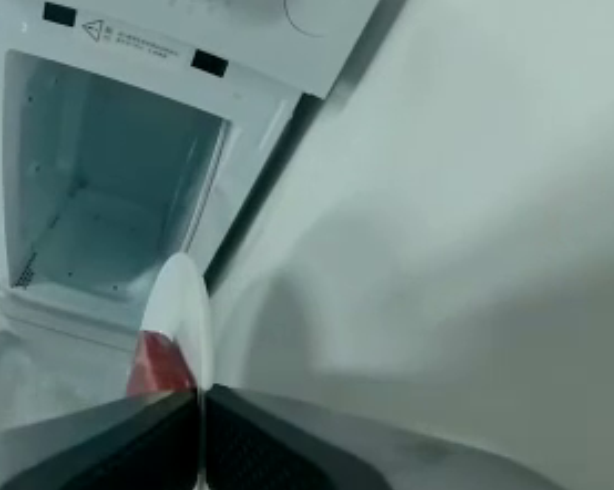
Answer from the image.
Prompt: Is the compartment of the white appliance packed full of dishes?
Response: No, the compartment looks empty.

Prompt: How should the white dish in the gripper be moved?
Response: Slowly, with a firm but gentle grip.

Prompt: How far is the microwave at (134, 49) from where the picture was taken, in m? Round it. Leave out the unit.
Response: 0.17

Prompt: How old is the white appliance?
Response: Can't tell from the photo.

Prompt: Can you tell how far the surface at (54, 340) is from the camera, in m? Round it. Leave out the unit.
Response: 0.29

